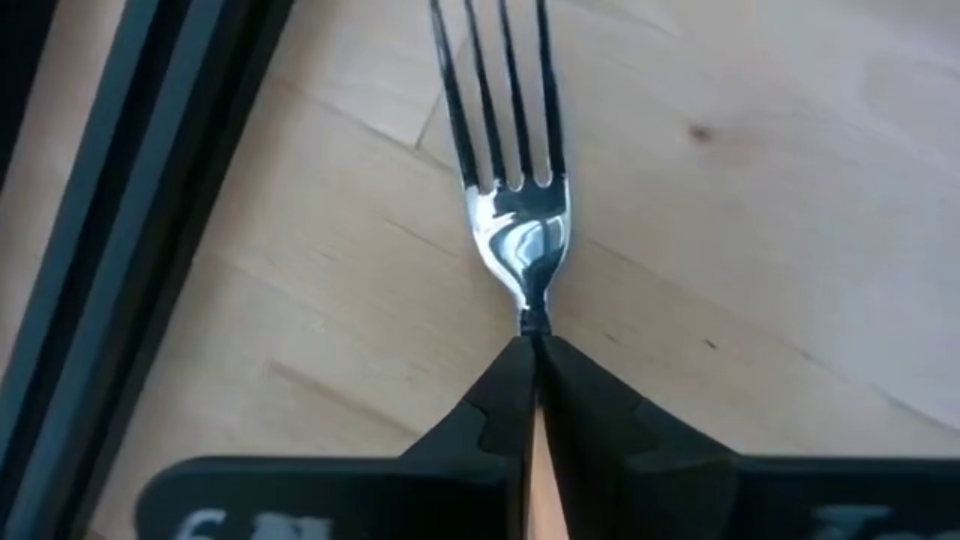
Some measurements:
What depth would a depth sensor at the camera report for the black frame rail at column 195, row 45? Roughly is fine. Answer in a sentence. I'd estimate 96 mm.
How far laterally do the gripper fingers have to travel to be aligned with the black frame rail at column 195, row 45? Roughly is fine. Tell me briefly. 68 mm left, approximately.
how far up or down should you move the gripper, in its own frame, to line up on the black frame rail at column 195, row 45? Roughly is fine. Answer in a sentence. The TCP, moving up or down in gripper coordinates to center on the black frame rail at column 195, row 45, needs to go 65 mm up.
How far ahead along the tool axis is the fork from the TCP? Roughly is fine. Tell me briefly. Approx. 10 mm.
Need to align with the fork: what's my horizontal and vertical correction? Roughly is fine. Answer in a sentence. Move the gripper 3 mm left and 30 mm up.
